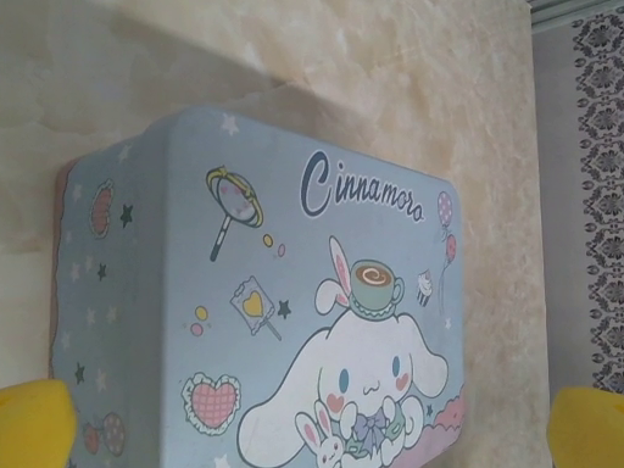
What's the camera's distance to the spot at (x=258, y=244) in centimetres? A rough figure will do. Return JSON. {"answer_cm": 14}
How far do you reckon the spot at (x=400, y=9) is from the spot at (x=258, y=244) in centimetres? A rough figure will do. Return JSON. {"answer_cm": 31}
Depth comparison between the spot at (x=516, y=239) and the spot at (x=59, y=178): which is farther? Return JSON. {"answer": "spot at (x=516, y=239)"}
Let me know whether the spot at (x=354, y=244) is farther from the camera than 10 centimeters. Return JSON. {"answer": true}
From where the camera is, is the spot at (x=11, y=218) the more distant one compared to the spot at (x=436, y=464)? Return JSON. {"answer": false}
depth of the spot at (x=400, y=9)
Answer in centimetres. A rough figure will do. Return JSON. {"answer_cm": 37}
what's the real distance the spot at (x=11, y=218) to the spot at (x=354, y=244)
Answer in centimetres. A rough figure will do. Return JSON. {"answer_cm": 12}
